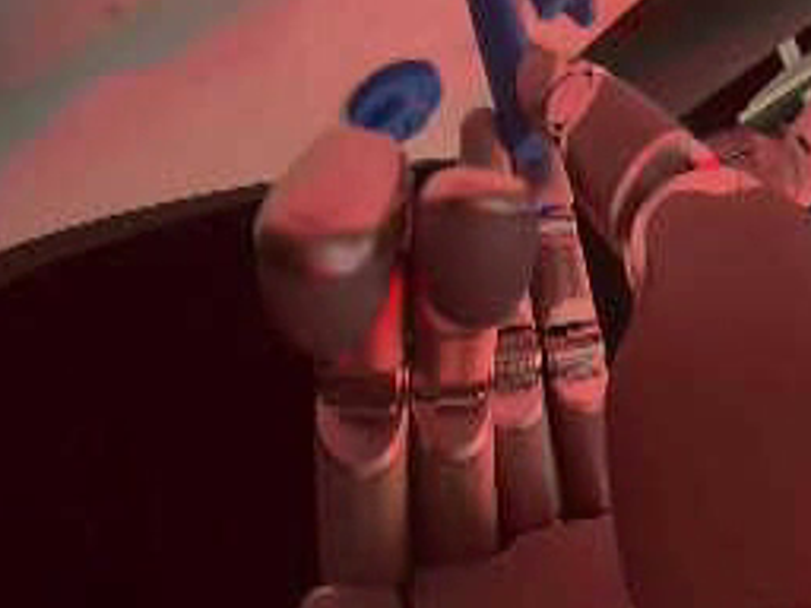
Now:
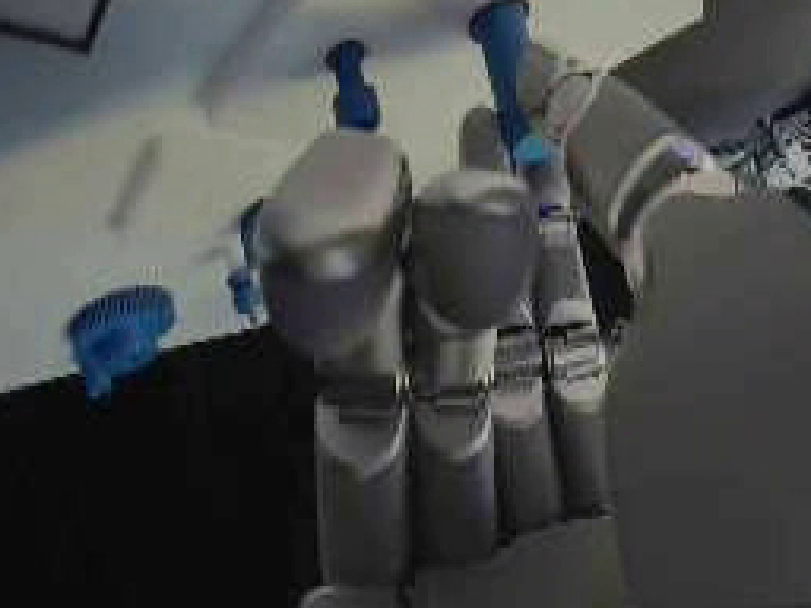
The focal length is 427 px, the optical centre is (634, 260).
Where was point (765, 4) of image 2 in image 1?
out of view
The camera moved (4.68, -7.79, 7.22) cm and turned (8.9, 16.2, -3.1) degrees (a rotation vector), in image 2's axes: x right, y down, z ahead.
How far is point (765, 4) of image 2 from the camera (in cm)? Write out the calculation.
In image 1: out of view, so can't triangulate
Depth by eye ≈ 25.6 cm
